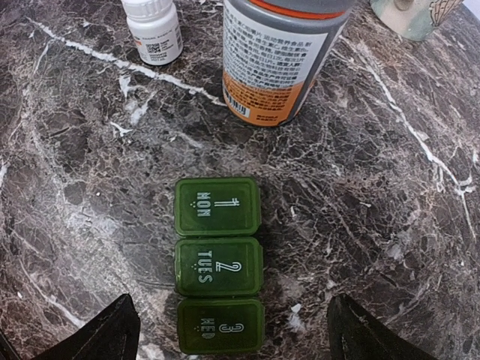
1. If every pixel's x is replaced by the image width minus x, which side of the bottle at (152,19) does the mug land on, right or left?
Left
2. Would the centre of the photo get closer to the small white cap at (140,10) if the small white cap at (140,10) were nudged slightly rightward?
Yes
3. If a cursor that belongs on the mug sat on the bottle at (152,19) instead, which way would it be off, left or right?
Left
4. Sliding the small white cap at (140,10) straight sideways out of the frame, which way is the shorter trip, right or left?
Left
